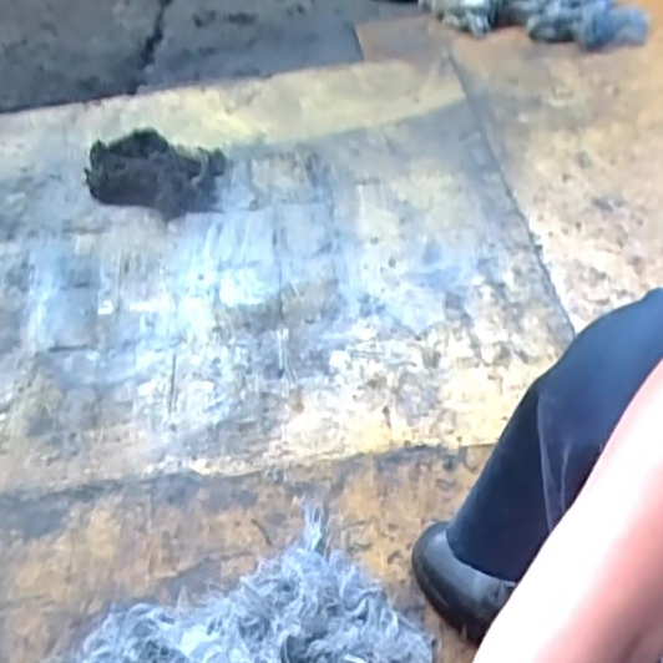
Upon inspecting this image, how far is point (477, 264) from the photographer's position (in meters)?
1.091

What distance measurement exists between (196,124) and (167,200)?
34.5 centimetres

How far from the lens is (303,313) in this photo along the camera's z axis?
1.083 meters

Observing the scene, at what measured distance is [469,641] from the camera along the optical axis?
0.732 m

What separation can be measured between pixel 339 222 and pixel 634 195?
477 millimetres

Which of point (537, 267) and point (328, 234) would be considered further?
point (328, 234)

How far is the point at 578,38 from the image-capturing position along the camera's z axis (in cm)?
148.0

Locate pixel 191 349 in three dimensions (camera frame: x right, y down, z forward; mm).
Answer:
(-208, 27, 1055)

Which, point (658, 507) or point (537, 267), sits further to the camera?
point (537, 267)

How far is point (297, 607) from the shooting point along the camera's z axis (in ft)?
2.042

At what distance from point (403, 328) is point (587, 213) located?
0.377 metres

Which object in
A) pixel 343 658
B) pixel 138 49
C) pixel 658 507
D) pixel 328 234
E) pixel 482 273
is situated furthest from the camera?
pixel 138 49

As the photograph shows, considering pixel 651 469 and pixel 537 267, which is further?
pixel 537 267

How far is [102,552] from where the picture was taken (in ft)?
2.764

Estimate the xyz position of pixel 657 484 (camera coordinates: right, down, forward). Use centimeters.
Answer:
(12.3, 5.8, 26.8)

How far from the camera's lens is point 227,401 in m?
0.977

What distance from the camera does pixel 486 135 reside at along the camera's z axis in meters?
1.343

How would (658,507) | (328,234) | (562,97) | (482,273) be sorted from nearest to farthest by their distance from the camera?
(658,507) < (482,273) < (328,234) < (562,97)

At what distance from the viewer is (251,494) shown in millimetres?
869

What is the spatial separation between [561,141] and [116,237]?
2.672ft

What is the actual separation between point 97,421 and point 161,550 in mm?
231

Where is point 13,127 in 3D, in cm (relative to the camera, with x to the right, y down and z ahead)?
(-71.4, -45.7, 159.1)

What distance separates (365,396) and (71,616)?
0.438 m
